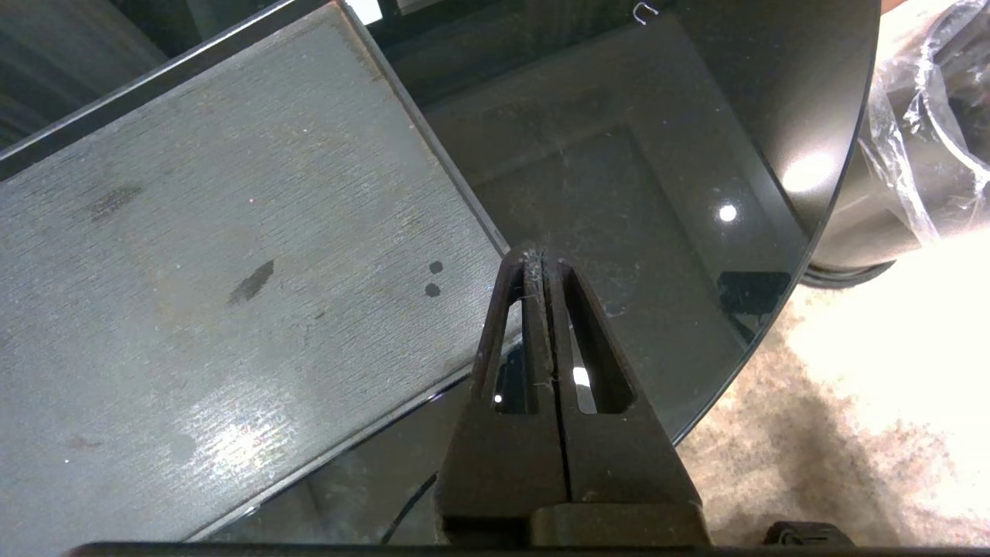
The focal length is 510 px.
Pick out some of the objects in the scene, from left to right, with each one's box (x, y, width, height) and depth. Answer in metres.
- gray rectangular tray: [0, 3, 500, 552], 0.276 m
- clear plastic bag: [859, 0, 131, 245], 0.437 m

